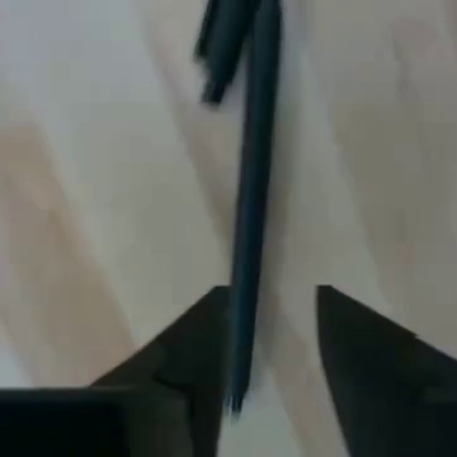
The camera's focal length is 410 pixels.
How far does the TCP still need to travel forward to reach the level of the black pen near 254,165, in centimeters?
3.5 cm in the pointing direction.

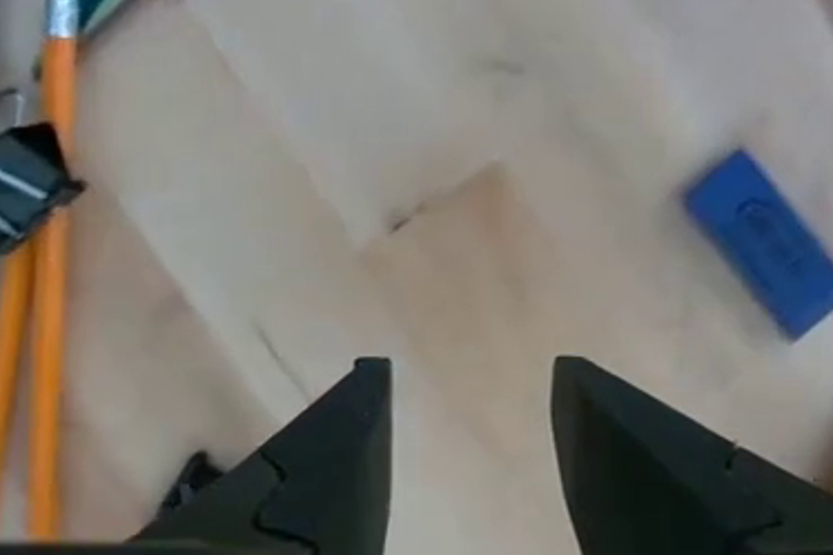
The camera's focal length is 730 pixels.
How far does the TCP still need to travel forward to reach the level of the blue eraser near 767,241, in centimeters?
8.2 cm in the pointing direction.

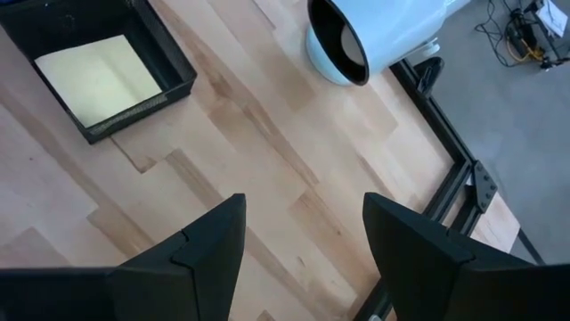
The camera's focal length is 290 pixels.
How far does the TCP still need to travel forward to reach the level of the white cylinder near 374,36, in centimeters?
18.8 cm in the pointing direction.

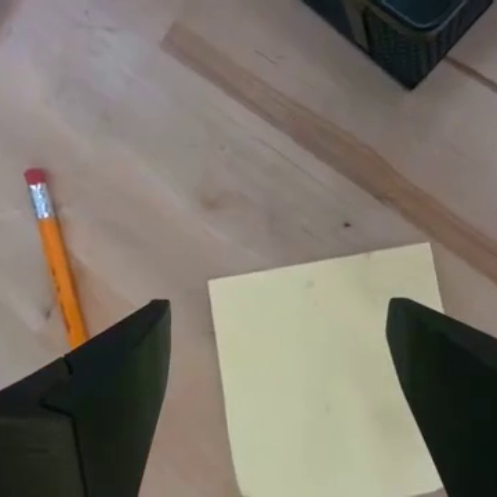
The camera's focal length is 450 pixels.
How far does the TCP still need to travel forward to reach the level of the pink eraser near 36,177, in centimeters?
8.4 cm in the pointing direction.

